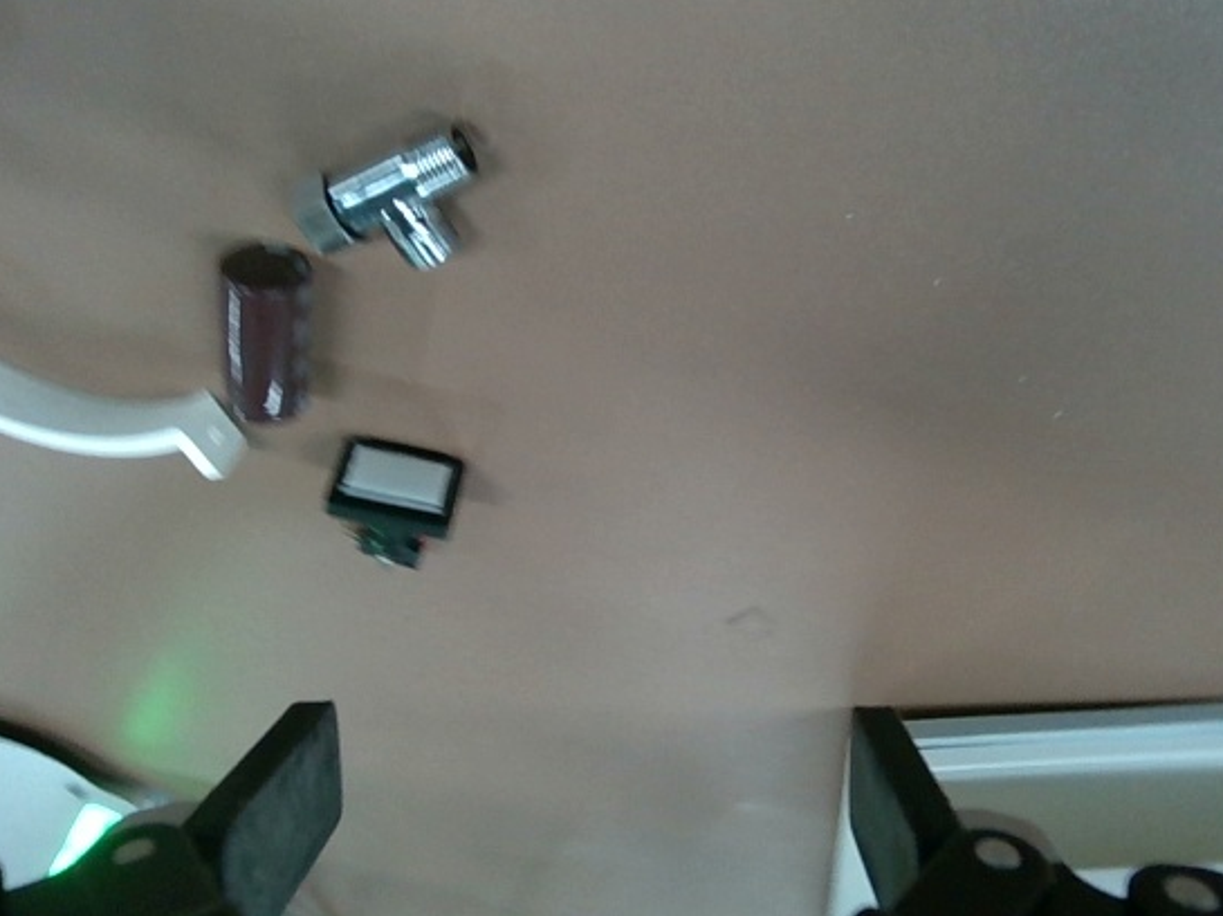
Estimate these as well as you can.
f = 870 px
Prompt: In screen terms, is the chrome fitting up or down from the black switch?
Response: up

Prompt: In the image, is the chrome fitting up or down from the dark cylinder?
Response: up

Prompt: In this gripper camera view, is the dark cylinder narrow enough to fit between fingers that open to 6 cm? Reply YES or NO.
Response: YES

